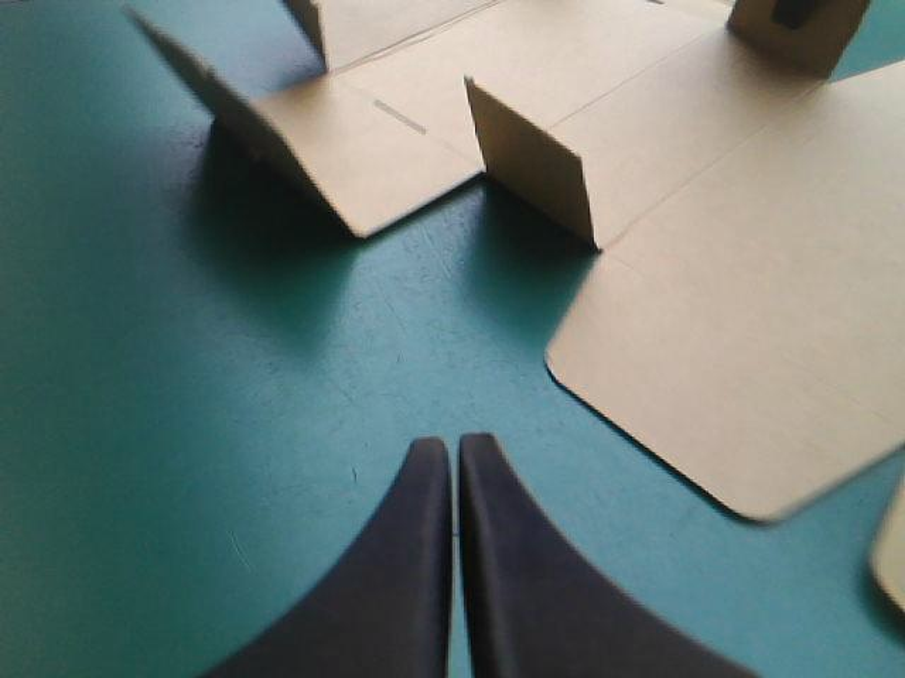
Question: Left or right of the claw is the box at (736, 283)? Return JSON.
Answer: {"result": "right"}

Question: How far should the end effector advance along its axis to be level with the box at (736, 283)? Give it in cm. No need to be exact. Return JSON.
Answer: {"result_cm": 28}

